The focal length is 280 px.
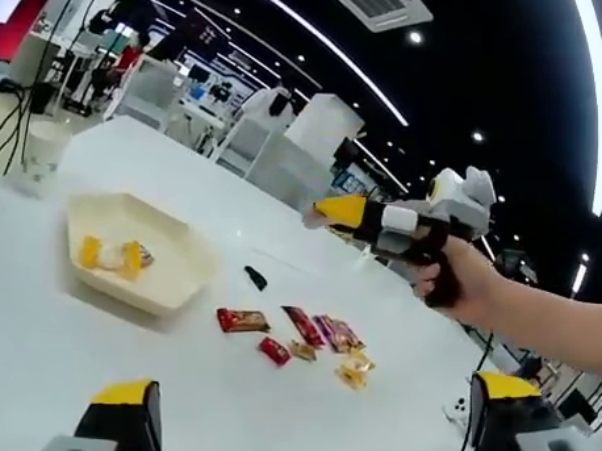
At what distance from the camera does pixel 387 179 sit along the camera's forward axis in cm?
517.6

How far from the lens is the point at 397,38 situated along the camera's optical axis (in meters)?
2.755

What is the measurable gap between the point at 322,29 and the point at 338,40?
0.300m

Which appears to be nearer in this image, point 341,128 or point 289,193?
point 289,193

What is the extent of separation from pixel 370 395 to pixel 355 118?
540.9 cm

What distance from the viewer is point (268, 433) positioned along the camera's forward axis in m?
0.211

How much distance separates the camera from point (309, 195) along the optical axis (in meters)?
1.430

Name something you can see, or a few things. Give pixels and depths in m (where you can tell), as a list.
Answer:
- table (1,337)
- container (133,257): 0.279 m

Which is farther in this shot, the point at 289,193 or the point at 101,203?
the point at 289,193

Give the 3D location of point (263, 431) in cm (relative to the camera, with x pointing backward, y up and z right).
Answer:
(-20.9, -19.5, -3.8)

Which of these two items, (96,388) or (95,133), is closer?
(96,388)

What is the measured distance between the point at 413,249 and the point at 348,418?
0.235 meters

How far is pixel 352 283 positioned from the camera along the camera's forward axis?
85.3cm

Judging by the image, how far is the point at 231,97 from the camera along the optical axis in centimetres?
520.3

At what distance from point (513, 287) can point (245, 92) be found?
5928 millimetres

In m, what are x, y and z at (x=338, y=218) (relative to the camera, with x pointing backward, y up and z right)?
(-0.265, 0.006, 0.036)

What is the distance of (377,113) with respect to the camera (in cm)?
508.3

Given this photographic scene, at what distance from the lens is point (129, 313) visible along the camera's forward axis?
0.232 metres
